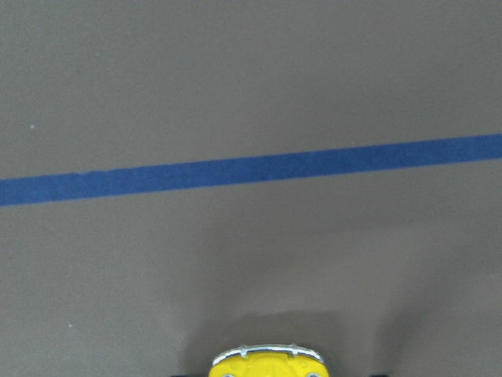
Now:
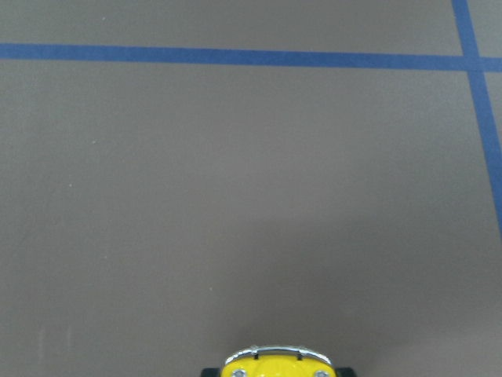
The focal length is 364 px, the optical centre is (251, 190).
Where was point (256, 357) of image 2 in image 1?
moved
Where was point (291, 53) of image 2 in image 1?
[321, 146]
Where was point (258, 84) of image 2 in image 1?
[277, 203]
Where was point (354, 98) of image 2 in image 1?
[409, 207]
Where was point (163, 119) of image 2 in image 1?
[154, 273]
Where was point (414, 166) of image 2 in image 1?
[477, 292]
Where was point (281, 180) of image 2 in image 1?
[315, 331]
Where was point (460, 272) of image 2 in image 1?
out of view
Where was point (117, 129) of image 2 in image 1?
[96, 295]
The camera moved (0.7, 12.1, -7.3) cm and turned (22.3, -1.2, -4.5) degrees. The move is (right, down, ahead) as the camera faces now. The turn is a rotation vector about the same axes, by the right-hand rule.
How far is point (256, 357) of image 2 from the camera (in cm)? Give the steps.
Same point in image 1: it moved, so can't triangulate
Depth ≈ 14.6 cm
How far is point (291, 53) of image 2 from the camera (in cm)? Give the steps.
Same point in image 1: (321, 146)
Lens distortion: small
With the camera's turn undone = (321, 146) rotated by (-22.3, 1.2, 4.5) degrees = (329, 297)
Disparity in y = 297 − 53 = 244 px
Pixels from centre = 297 − 190 = 107 px
Depth = (focal length × move down − pixels from centre × move ahead) / disparity = (364 × 12.1 − 107 × (-7.3)) / 244 = (4404.4 − (-781.1)) / 244 = 5185.5 / 244 = 21.3 cm
